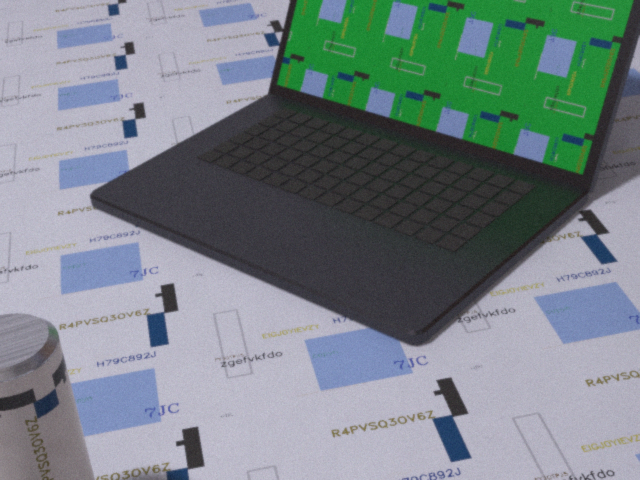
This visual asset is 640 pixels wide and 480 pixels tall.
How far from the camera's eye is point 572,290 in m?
0.776

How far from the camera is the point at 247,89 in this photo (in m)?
1.095

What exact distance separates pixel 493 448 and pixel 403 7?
0.450 meters

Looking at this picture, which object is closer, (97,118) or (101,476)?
(101,476)

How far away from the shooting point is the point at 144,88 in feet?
3.662

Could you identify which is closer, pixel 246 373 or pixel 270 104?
pixel 246 373

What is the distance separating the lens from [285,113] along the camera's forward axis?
1.014m

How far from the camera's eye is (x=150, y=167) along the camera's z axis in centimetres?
94.9

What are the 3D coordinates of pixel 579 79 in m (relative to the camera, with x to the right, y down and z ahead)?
(0.200, -0.124, 0.869)

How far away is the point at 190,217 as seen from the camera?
2.870 feet

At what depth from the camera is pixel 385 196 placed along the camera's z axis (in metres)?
0.877

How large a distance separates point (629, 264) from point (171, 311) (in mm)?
325

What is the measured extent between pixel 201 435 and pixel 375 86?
1.352 ft

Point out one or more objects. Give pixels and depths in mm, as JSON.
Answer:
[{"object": "laptop", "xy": [398, 152], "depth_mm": 936}]

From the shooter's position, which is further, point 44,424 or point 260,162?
point 260,162

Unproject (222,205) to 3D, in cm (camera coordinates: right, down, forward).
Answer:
(-7.7, -2.7, 88.6)

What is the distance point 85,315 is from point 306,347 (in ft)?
0.542

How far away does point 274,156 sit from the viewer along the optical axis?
94.9 centimetres
